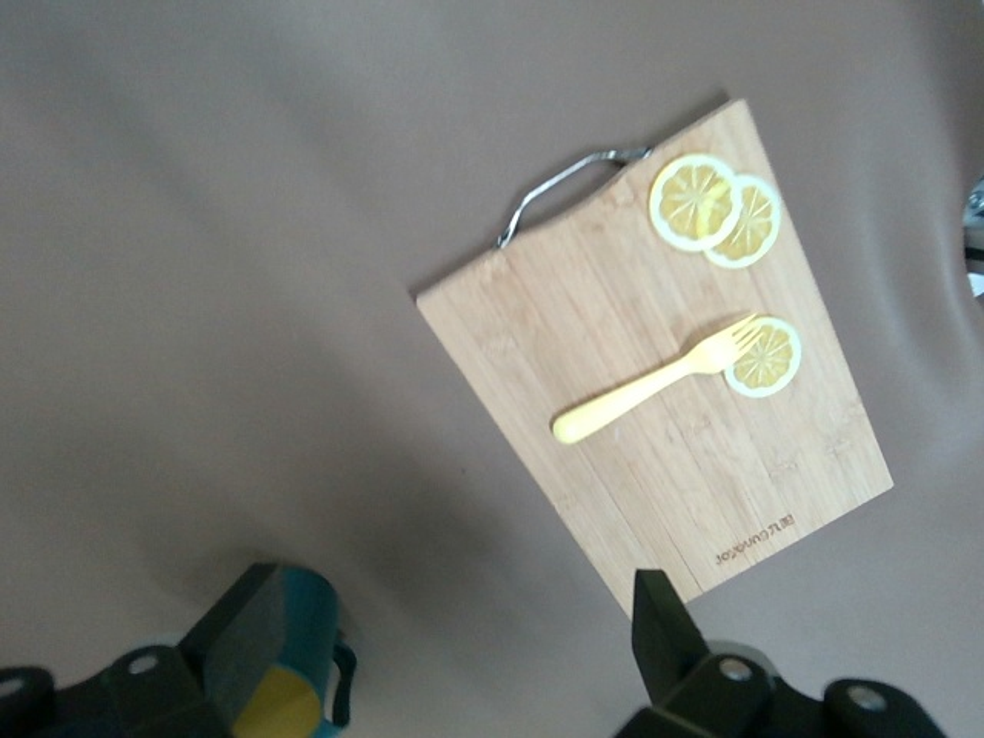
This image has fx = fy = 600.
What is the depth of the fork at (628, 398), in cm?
41.1
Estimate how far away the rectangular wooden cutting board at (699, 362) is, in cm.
41.7
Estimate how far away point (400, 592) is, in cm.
47.3
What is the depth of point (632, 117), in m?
0.371
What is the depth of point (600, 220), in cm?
37.5
